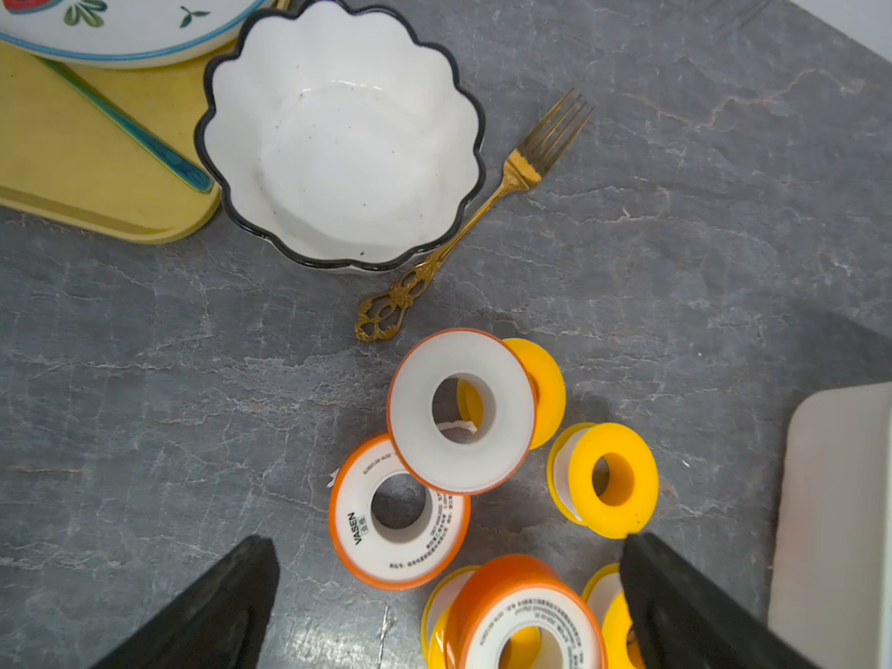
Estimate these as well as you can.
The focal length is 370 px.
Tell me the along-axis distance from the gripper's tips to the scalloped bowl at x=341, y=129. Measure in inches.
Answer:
7.5 in.
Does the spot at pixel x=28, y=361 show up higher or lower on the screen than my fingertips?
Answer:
Higher.
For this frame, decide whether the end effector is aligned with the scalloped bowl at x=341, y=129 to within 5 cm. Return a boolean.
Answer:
False
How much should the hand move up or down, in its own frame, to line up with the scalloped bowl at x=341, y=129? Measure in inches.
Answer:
Up by 3.6 in.
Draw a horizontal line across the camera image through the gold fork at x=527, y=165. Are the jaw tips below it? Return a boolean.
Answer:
True.
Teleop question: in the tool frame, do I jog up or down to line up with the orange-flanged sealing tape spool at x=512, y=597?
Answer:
Down.
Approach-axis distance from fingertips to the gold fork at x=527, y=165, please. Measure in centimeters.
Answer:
21.5 cm.
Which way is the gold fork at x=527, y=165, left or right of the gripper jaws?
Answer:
Right.
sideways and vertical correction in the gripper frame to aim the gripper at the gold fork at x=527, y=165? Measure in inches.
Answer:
Right by 2.1 in, up by 2.8 in.
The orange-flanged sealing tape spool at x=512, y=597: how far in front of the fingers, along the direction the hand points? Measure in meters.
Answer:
0.039 m.
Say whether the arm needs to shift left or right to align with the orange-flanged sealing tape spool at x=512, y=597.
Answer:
Right.
